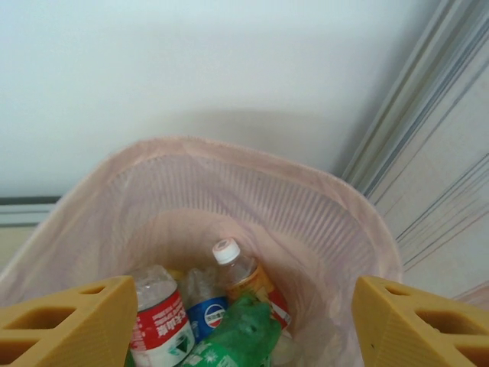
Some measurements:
Tell me which is farther from the gripper's fingertips, the red-labelled bottle at pixel 160,313 or the orange label at pixel 260,284.
A) the red-labelled bottle
B) the orange label
Answer:
B) the orange label
in this photo, which way does the crumpled green bottle at pixel 236,337 have to slide to end up at the red-labelled bottle at pixel 160,313: right or left?
A) left
B) right
Answer:
A) left
State whether the gripper appears to the left or right of the blue-labelled bottle at pixel 205,312 in the photo.
A) right
B) left
Answer:
A) right
If the gripper moves 17cm forward, will its fingertips overshoot the crumpled green bottle at pixel 236,337?
A) No
B) Yes
Answer:
B) Yes
